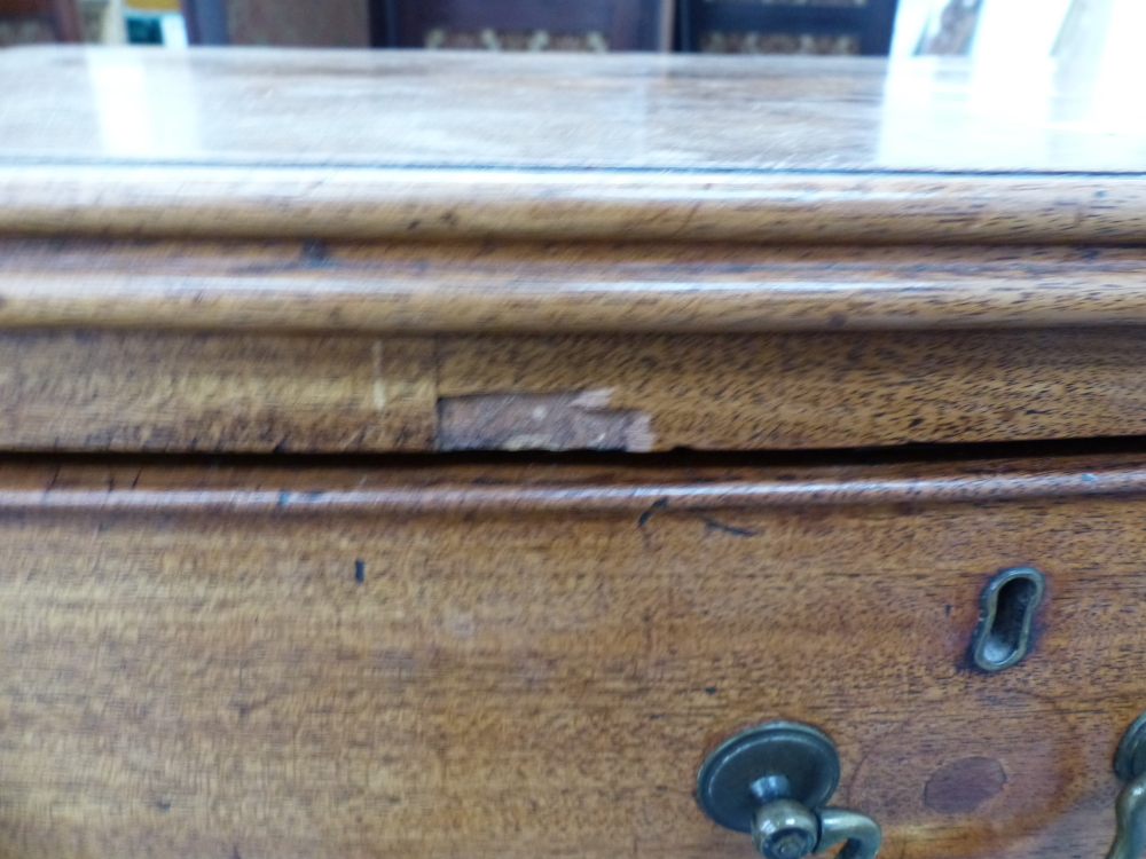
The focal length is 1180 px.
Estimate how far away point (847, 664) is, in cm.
24.8
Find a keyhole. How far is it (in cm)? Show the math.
Pixel: (1006, 617)
Opposite edges: (987, 670), (1026, 567)
Size in pixels = √((1026 − 987)² + (670 − 567)²) = 110 px
Physical size ≈ 2.3 cm
Distance = focal length × physical size / size in pixels = 1180 × 2.3 / 110 = 24.7 cm
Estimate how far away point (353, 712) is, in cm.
24.6
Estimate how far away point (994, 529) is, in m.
0.239
